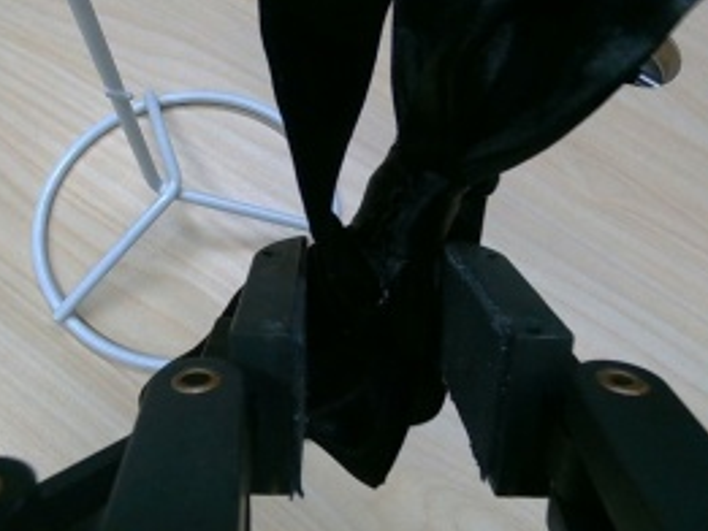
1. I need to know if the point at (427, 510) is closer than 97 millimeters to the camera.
nope
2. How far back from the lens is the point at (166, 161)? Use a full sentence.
The z-distance from the camera to the point at (166, 161) is 251 millimeters.
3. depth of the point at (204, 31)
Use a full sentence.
The distance between the camera and the point at (204, 31) comes out to 307 millimeters.
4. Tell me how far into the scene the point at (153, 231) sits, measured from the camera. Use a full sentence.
The point at (153, 231) is at a depth of 262 millimeters.
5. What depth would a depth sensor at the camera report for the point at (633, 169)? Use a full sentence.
The distance between the camera and the point at (633, 169) comes out to 298 millimeters.
